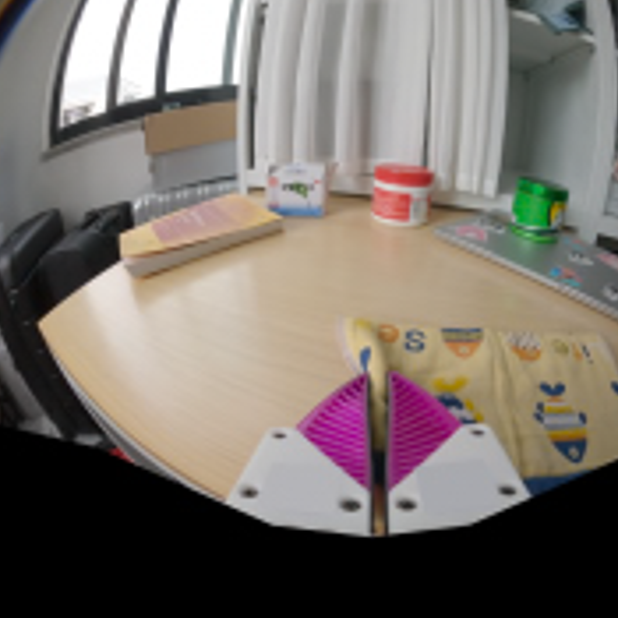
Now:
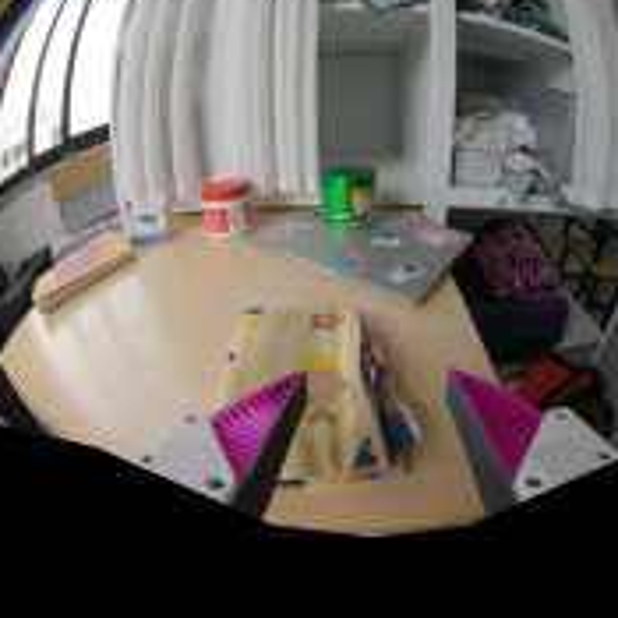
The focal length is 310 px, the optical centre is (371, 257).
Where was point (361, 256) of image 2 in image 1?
[572, 270]
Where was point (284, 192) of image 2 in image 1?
[461, 190]
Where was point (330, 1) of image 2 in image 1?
[508, 8]
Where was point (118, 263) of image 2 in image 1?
[258, 232]
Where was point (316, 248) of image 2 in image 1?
[523, 256]
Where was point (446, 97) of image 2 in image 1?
[609, 128]
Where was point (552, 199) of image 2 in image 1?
out of view
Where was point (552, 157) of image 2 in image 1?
out of view
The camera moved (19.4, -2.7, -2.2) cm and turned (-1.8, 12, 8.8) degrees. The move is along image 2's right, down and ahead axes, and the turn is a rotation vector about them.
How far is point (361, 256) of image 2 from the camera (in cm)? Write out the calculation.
Match in image 1: (572, 270)
Lens distortion: too large to triangulate
Estimated depth ≈ 40.9 cm
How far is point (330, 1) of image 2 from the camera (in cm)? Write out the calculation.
Match in image 1: (508, 8)
Lens distortion: too large to triangulate
Estimated depth ≈ 46.7 cm
